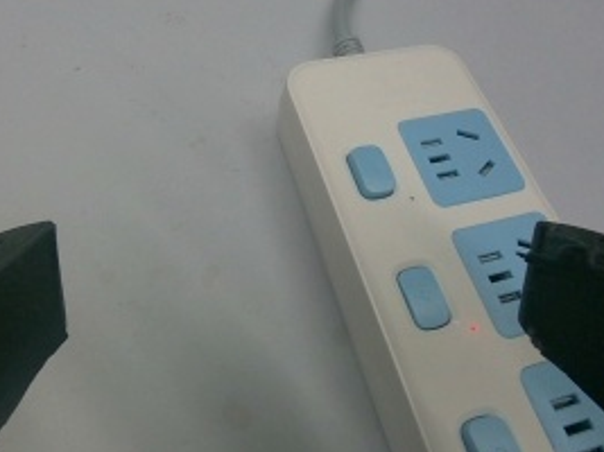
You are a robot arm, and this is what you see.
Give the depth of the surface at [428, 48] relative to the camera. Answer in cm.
The camera is 19.1 centimeters from the surface at [428, 48].

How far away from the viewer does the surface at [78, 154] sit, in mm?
Approximately 176 millimeters.

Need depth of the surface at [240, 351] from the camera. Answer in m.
Roughly 0.157 meters.

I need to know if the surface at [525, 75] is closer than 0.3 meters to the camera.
yes

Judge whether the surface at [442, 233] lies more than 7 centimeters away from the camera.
yes

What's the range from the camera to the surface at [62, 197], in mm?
167 millimeters from the camera.

